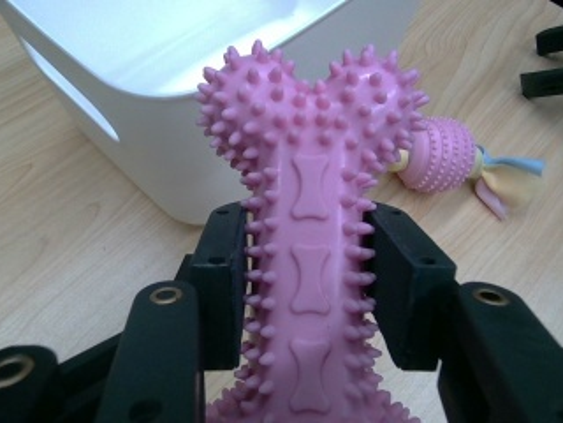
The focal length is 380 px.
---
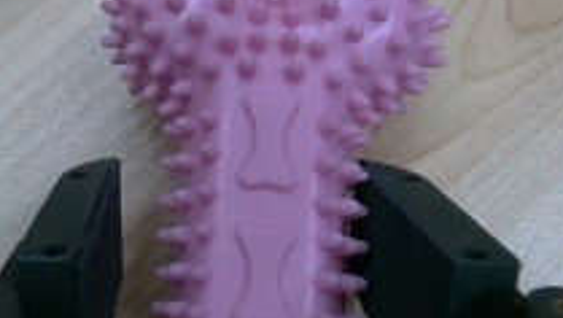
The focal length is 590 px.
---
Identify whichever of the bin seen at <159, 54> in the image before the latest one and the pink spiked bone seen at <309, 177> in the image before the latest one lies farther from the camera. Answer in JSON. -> {"estimate": "bin"}
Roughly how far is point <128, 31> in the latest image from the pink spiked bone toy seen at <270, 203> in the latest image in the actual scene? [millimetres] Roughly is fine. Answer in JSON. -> {"estimate_mm": 33}
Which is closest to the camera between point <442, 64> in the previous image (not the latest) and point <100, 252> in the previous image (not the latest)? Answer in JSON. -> {"estimate": "point <100, 252> in the previous image (not the latest)"}
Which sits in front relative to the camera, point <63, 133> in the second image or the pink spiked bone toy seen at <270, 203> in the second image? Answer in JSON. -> {"estimate": "pink spiked bone toy seen at <270, 203> in the second image"}
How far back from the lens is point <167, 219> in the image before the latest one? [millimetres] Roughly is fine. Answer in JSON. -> {"estimate_mm": 281}
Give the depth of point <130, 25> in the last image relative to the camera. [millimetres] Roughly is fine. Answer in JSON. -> {"estimate_mm": 84}
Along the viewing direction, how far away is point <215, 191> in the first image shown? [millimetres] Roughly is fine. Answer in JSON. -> {"estimate_mm": 232}
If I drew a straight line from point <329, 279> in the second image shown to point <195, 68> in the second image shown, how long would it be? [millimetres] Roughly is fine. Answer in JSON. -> {"estimate_mm": 33}
